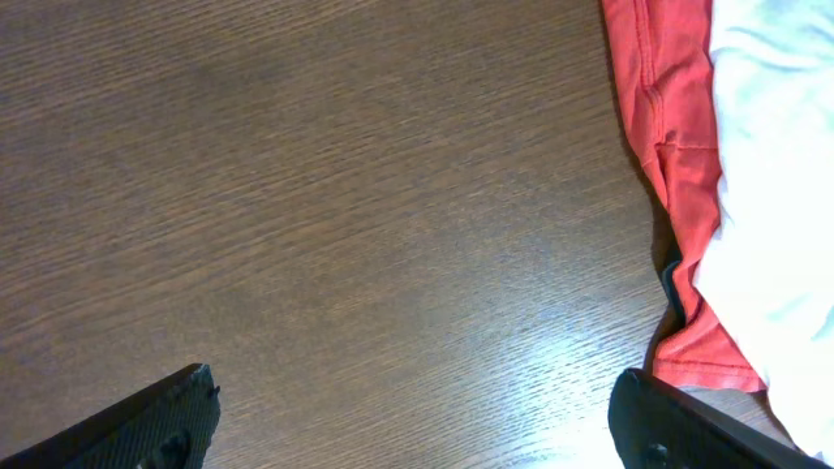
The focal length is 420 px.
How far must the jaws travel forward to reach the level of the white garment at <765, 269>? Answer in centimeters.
13.2
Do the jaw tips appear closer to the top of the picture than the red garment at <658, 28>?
no
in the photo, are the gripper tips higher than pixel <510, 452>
yes
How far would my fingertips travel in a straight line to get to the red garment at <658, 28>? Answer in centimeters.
23.4
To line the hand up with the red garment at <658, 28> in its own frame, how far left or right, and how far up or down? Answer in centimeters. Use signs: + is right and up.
[+13.0, +7.8]
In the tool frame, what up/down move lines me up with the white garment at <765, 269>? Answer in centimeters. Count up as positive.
-4.3
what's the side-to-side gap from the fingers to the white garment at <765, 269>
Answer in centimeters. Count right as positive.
+19.4
